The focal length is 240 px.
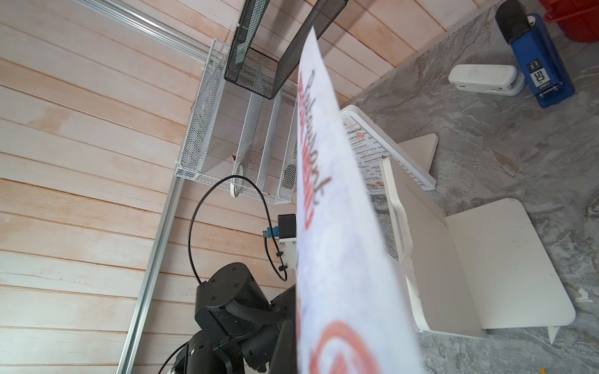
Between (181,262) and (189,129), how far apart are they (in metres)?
0.330

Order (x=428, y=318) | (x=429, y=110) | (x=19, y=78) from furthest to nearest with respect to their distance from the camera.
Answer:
(x=19, y=78)
(x=429, y=110)
(x=428, y=318)

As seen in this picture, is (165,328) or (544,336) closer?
(544,336)

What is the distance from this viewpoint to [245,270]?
0.876ft

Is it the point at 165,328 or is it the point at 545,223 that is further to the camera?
the point at 165,328

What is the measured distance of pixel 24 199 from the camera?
53.7 cm

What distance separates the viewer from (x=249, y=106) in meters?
0.656

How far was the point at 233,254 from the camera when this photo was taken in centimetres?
71.3

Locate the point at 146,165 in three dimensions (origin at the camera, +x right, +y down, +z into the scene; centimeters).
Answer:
(-40.7, -5.2, 64.4)

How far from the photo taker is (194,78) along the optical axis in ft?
2.365

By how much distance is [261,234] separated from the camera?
0.755 metres

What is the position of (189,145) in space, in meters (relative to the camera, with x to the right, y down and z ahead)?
(-0.277, -0.095, 0.607)

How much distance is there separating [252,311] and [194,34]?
71.9 centimetres

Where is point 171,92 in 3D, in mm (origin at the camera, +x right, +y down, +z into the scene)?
(-362, -247, 689)

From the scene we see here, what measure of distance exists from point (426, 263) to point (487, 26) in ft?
1.441

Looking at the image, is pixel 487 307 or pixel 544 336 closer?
pixel 544 336

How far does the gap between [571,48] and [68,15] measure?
99.9 centimetres

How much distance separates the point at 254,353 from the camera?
27.8 centimetres

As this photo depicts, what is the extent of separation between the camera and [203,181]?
652mm

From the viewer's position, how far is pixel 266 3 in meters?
0.425

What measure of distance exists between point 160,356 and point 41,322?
0.862 ft

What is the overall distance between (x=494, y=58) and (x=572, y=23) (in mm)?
118

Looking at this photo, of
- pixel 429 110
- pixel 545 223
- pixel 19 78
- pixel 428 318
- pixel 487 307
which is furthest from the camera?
pixel 19 78
